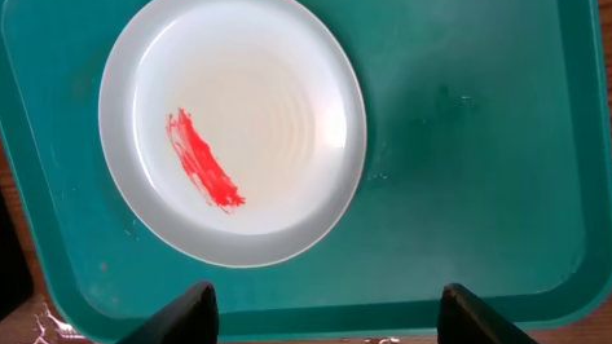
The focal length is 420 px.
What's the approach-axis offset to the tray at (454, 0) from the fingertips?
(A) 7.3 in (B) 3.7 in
(A) 7.3 in

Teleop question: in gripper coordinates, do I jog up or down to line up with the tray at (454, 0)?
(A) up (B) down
(A) up

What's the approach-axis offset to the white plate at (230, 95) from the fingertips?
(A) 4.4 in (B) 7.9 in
(B) 7.9 in

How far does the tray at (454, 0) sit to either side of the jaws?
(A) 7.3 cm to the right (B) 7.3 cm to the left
(A) 7.3 cm to the right

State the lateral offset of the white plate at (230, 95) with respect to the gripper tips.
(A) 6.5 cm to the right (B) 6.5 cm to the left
(B) 6.5 cm to the left

